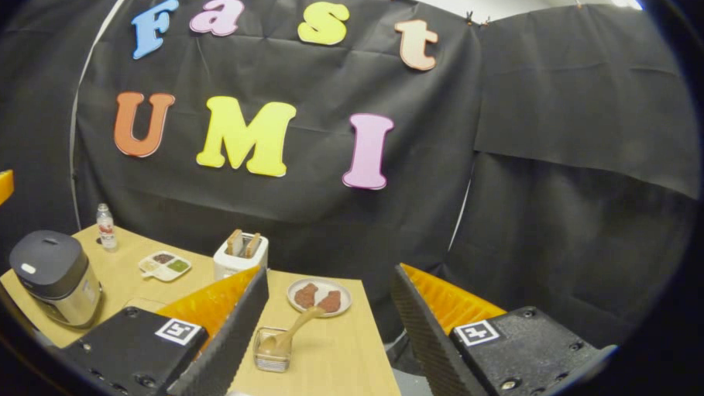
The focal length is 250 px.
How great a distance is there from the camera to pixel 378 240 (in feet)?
3.346

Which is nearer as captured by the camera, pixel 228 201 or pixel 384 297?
pixel 228 201

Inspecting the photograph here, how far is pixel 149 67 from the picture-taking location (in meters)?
0.680

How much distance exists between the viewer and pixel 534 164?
71.8cm

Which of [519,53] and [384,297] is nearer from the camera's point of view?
[519,53]

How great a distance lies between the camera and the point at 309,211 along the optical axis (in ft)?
3.133

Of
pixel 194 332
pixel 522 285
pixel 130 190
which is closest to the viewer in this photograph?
pixel 194 332

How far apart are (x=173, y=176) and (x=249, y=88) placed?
1.668 feet

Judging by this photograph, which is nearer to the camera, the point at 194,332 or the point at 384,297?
the point at 194,332

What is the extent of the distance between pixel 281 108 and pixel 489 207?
92.2 cm

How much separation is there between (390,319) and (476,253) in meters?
0.577

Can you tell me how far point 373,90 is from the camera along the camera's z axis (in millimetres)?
912

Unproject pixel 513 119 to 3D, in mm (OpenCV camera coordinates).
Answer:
(633, -316, 783)

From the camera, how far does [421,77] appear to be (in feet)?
2.986

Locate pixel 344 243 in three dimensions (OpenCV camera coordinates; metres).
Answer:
(-0.029, 0.210, 1.006)

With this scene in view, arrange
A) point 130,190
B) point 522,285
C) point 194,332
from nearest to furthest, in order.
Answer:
1. point 194,332
2. point 522,285
3. point 130,190

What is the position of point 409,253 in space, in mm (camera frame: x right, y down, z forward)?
(246, 269, 1045)

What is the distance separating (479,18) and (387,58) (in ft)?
2.183

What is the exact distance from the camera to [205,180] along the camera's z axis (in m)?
0.877

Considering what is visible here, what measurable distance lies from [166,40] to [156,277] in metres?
1.107

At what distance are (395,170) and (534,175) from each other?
0.546 meters

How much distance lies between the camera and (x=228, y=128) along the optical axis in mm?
866

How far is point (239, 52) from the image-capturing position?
79.0 cm
